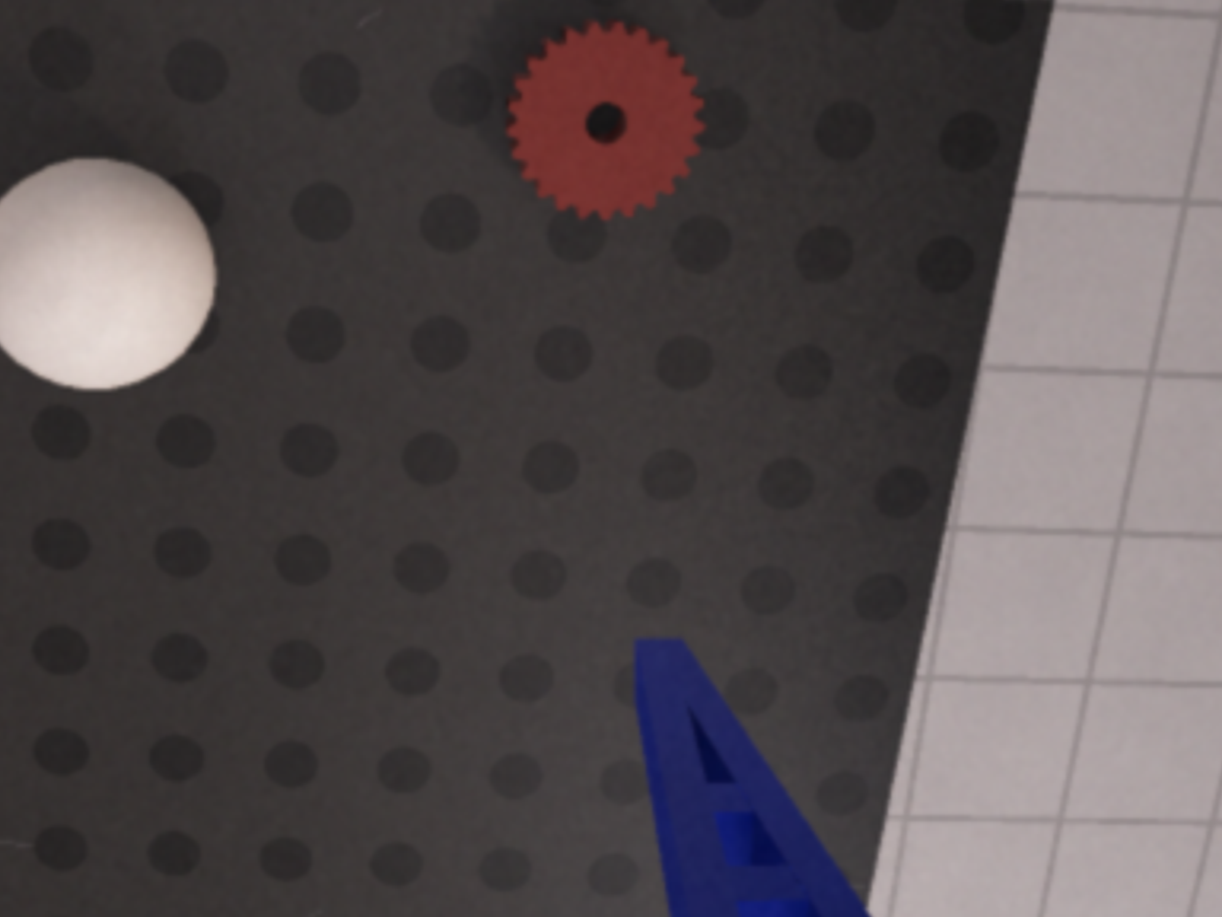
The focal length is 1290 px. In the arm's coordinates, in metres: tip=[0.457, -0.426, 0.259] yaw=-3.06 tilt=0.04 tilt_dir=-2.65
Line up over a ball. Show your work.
Ball: at (93, 272)
Spot straight below the gripper: (371, 143)
Error right in the image ≈ -0.061 m
Error up in the image ≈ -0.018 m
Image right, in the arm's axes = (cos(yaw), sin(yaw)) = (cos(-3.06), sin(-3.06)) = (-0.997, -0.082)
Image up, in the arm's axes = (-sin(yaw), cos(yaw)) = (0.082, -0.997)
Move = error right · image right + error up · image up = -0.061 · (-0.997, -0.082) + (-0.018) · (0.082, -0.997) = (0.059, 0.023) m
Goal = tip + move = (0.457, -0.426) + (0.059, 0.023) = (0.516, -0.403) m
Distance to move = √(0.059² + 0.023²) = 0.063 m
Lined up before moving (within 0.02 m)? 0.063 ≥ 0.02, so no
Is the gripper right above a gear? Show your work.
Gear: at (638, 135)
Spot straight below the gripper: (371, 143)
Error right in the image ≈ 0.069 m
Error up in the image ≈ 0.001 m
Image right, in the arm's axes = (cos(yaw), sin(yaw)) = (cos(-3.06), sin(-3.06)) = (-0.997, -0.082)
Image up, in the arm's axes = (-sin(yaw), cos(yaw)) = (0.082, -0.997)
Move = error right · image right + error up · image up = 0.069 · (-0.997, -0.082) + 0.001 · (0.082, -0.997) = (-0.069, -0.007) m
Goal = tip + move = (0.457, -0.426) + (-0.069, -0.007) = (0.388, -0.433) m
Distance to move = √((-0.069)² + (-0.007)²) = 0.069 m
Lined up (within 0.02 m)? 0.069 ≥ 0.02, so no
